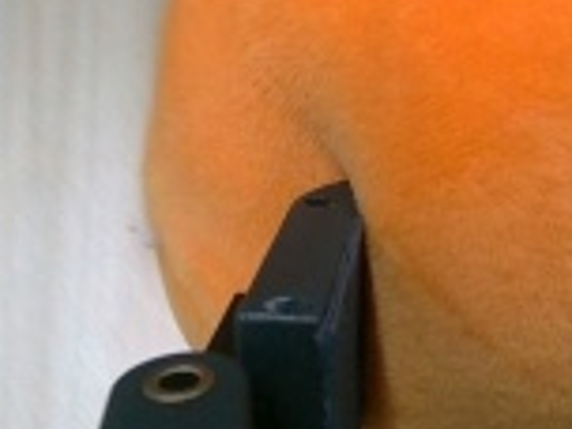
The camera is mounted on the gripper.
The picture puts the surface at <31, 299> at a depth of 20 cm.
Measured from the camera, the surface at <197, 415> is 7 cm away.
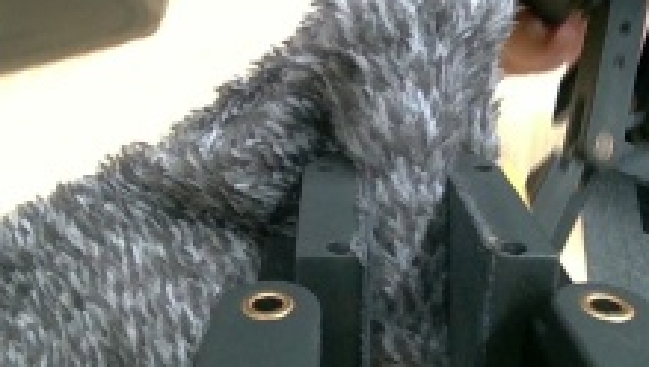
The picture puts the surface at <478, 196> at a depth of 9 cm.
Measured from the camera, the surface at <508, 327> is 8 cm away.
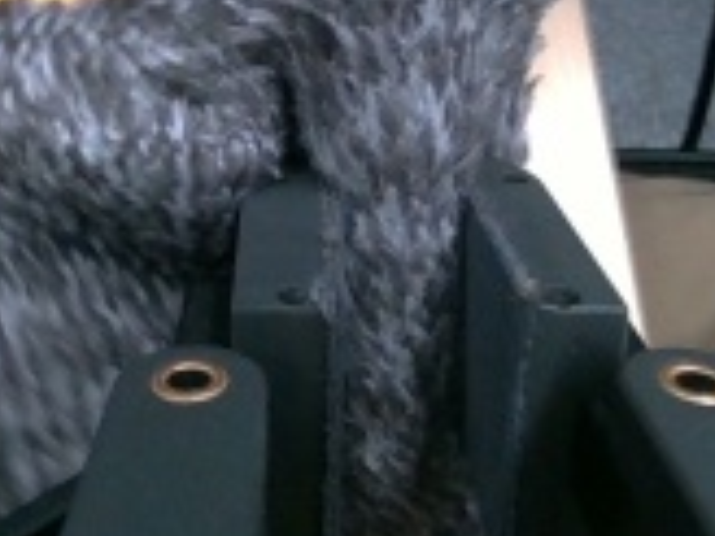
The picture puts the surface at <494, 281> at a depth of 9 cm.
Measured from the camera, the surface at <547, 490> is 8 cm away.
